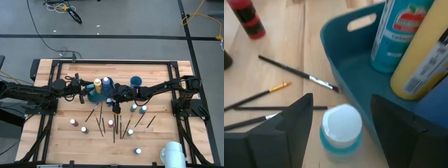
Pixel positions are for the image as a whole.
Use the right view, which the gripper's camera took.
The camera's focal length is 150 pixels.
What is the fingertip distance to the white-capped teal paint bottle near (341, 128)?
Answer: 1.5 cm in a straight line.
